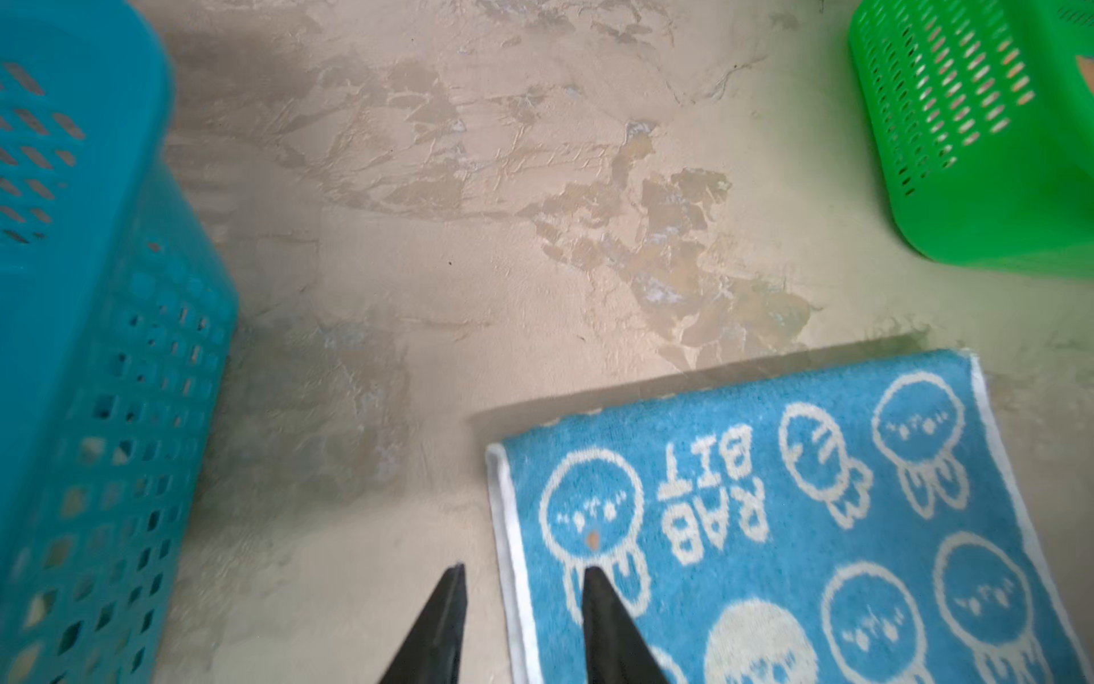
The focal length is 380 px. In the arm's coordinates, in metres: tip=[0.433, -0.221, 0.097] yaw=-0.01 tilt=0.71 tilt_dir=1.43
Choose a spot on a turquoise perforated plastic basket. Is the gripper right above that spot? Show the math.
Turquoise perforated plastic basket: at (74, 283)
Where the gripper would land: (502, 498)
Error right in the picture ≈ -0.093 m
Error up in the picture ≈ 0.054 m
Picture right, in the arm's axes = (cos(yaw), sin(yaw)) = (cos(-0.01), sin(-0.01)) = (1.000, -0.010)
Picture up, in the arm's axes = (-sin(yaw), cos(yaw)) = (0.010, 1.000)
Move = error right × picture right + error up × picture up = -0.093 × (1.000, -0.010) + 0.054 × (0.010, 1.000) = (-0.092, 0.055) m
Goal = tip + move = (0.433, -0.221) + (-0.092, 0.055) = (0.341, -0.166) m
Distance to move = √((-0.092)² + 0.055²) = 0.107 m
Lined up (within 0.02 m)? 0.107 ≥ 0.02, so no
